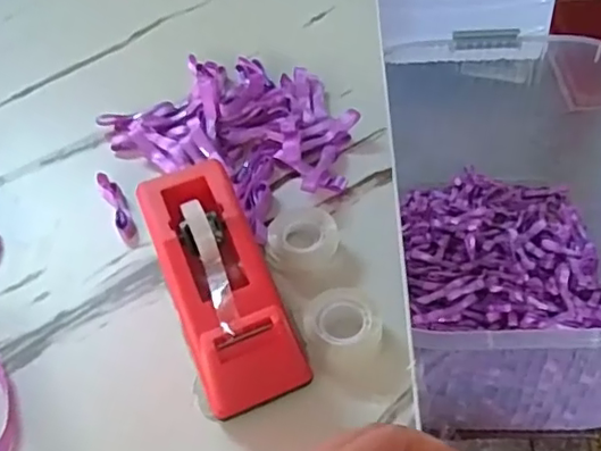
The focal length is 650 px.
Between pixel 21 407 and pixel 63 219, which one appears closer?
pixel 21 407

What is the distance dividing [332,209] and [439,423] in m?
0.388

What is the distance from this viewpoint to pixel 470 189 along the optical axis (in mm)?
1010

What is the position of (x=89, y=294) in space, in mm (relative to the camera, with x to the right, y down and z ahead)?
(-146, 48, 460)

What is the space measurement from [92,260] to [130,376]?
0.343 feet

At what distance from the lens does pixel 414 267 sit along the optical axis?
2.892ft

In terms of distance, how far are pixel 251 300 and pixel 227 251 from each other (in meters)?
0.040

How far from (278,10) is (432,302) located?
1.336 ft

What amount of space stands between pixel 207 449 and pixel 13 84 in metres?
0.453

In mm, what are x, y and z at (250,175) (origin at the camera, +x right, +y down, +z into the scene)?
(-39, -39, 511)

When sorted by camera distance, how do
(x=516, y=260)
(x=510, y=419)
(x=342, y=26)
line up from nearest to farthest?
(x=342, y=26) → (x=510, y=419) → (x=516, y=260)

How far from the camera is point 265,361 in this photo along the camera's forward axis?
348 millimetres

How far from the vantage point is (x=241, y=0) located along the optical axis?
70.5 cm

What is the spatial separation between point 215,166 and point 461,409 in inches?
18.33

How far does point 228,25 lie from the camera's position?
0.684m

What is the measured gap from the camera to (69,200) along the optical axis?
518mm

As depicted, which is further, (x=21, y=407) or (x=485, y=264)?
(x=485, y=264)

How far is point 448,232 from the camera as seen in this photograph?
3.011 ft

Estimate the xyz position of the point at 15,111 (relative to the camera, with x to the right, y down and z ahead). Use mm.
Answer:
(-268, -107, 628)

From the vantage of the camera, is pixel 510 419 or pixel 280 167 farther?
pixel 510 419

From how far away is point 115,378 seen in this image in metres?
0.411

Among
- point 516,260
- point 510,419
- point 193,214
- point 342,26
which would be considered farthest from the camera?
point 516,260

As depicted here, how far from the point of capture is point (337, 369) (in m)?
0.387
